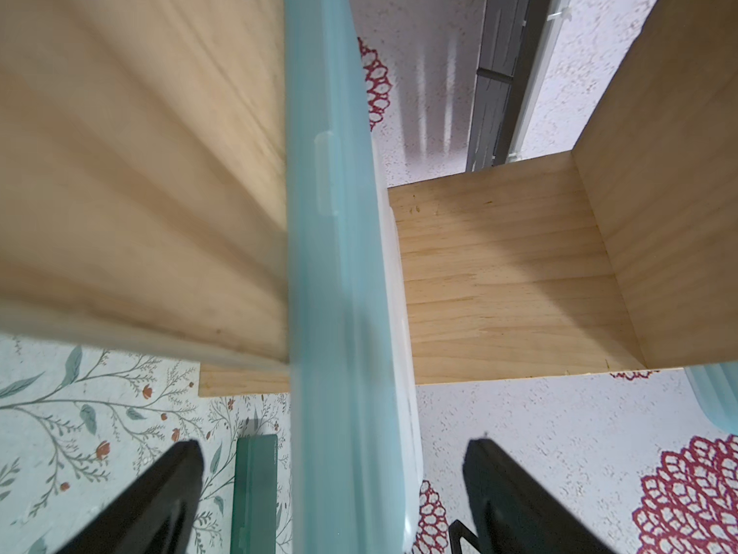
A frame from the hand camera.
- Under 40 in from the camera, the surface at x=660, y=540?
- Yes
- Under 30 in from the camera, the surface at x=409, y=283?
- Yes
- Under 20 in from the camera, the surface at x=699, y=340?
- Yes
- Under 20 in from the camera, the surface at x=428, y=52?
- Yes
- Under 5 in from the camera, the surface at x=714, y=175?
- No
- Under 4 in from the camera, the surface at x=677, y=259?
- No
